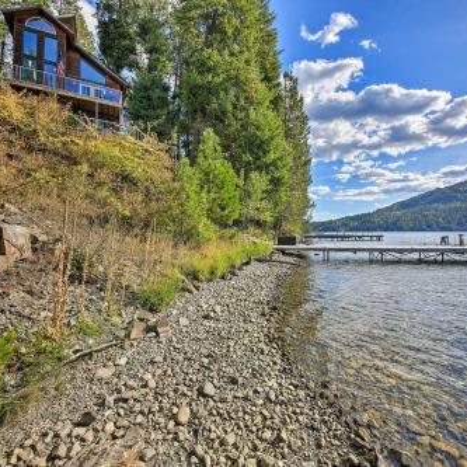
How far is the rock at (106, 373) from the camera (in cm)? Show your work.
Endpoints: (94, 374), (114, 371)
Actual span ≈ 34.9 cm
Span in the image = √((114 - 94)² + (374 - 371)²) = 20 px
Focal length ≈ 340 px
Depth = focal length · actual span / span in the image = 340 · 34.9 / 20 = 593.3 cm
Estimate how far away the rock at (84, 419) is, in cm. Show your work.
Endpoints: (76, 426), (91, 412)
Actual span ≈ 28.4 cm
Span in the image = √((91 - 76)² + (426 - 412)²) = 21 px
Depth = focal length · actual span / span in the image = 340 · 28.4 / 21 = 459.8 cm
